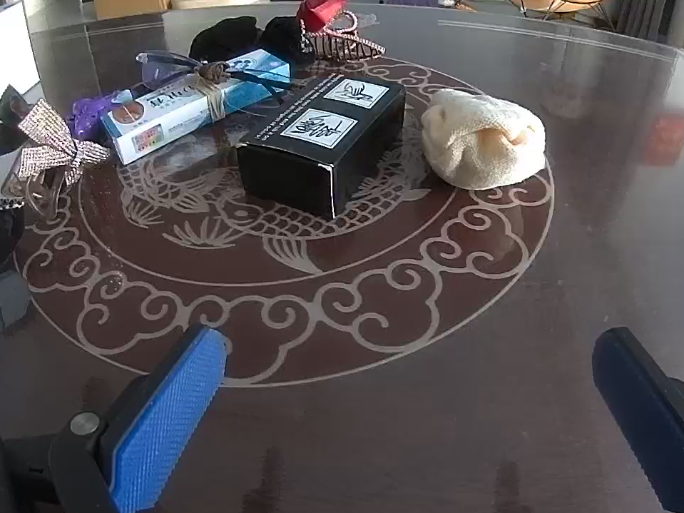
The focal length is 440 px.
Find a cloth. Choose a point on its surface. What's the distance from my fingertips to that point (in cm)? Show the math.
Where the fingertips would meet: pixel (409, 322), depth ≈ 12.9 cm
Cloth: pixel (478, 142), depth ≈ 21.9 cm
Ahead = object depth − fingertip depth = 21.9 − 12.9 = 9.0 cm
Right of the fingertips ≈ 3.6 cm
Down from the fingertips ≈ -6.6 cm
Distance = √(ahead² + right² + down²) = √(9.0² + 3.6² + (-6.6)²) = 11.7 cm
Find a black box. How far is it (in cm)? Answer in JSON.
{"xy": [312, 155], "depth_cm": 21.1}
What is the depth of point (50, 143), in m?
0.189
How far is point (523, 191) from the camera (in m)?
0.256
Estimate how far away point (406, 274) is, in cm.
20.1
